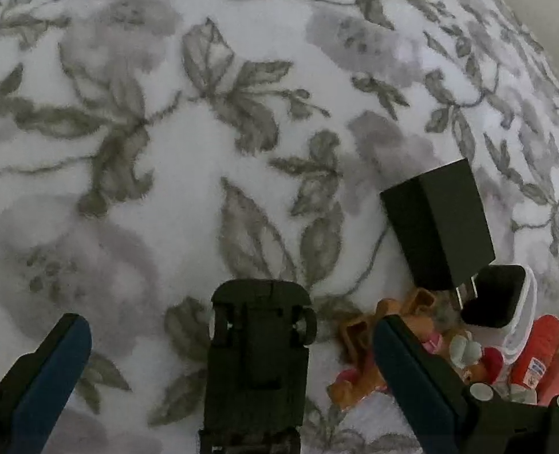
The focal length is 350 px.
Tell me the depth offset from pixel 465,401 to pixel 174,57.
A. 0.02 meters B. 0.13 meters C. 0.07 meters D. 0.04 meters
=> C
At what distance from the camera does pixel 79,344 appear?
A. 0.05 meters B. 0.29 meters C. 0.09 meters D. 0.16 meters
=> C
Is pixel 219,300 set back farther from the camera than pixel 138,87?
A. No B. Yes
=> A
